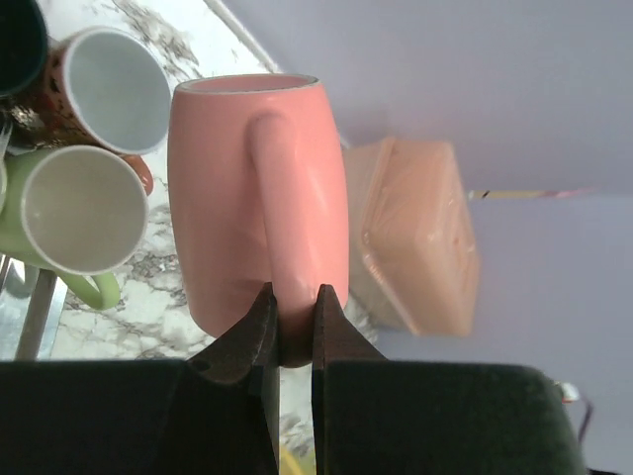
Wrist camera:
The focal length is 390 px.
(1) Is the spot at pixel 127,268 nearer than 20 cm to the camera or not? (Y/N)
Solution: N
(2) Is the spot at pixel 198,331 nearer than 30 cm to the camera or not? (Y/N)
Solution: N
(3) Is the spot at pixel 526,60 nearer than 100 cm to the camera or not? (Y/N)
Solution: Y
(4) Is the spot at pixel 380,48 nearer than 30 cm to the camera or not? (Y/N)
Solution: N
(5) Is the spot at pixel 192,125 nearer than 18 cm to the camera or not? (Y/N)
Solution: Y
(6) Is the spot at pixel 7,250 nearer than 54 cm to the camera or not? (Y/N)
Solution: Y
